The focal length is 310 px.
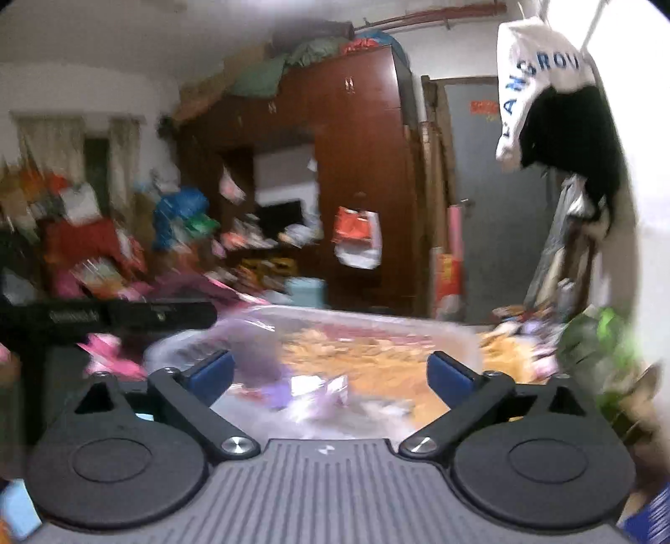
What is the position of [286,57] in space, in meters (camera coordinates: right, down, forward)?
(-0.421, -2.053, 2.339)

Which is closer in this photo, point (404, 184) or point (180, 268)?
point (404, 184)

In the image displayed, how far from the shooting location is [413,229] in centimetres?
223.9

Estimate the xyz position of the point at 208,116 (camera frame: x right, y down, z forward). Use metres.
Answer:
(-1.352, -1.781, 2.903)

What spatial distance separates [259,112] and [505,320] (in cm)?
267.9

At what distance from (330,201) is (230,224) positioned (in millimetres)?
1257

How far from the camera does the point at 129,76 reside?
2.757 metres

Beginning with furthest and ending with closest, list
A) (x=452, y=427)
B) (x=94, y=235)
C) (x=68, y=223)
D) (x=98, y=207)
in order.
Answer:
(x=98, y=207) > (x=94, y=235) > (x=68, y=223) > (x=452, y=427)

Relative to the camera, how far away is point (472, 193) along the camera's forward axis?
224.1 cm

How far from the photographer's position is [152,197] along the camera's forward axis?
3094 mm

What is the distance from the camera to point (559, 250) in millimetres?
1302

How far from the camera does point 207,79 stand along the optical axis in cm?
282.8

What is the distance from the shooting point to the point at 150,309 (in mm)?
159

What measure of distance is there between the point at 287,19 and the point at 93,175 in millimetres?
2738

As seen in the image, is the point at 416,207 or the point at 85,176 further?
the point at 85,176

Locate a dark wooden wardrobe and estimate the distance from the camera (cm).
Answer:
[360, 167], 231.2 cm

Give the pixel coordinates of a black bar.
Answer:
[109,316]

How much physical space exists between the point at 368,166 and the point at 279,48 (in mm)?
1594

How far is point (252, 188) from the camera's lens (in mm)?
3392
